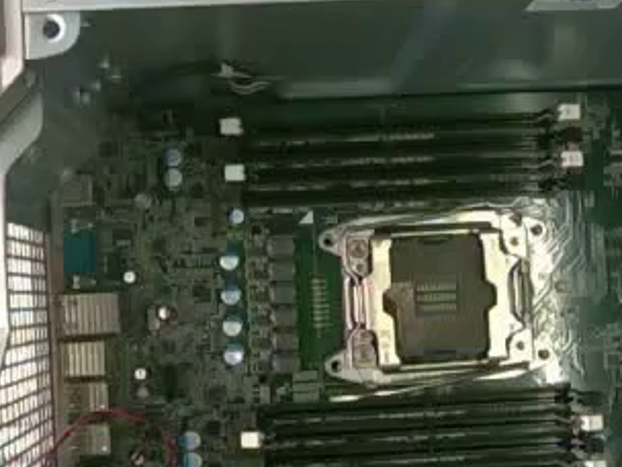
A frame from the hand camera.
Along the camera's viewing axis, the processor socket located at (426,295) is 35.8 centimetres out.
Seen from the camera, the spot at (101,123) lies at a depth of 30.5 centimetres.
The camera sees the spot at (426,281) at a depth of 35.9 centimetres.
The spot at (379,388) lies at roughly 35.5 centimetres from the camera.
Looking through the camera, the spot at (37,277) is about 30.7 centimetres away.
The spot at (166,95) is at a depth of 33.6 centimetres.
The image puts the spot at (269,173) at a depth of 36.0 centimetres.
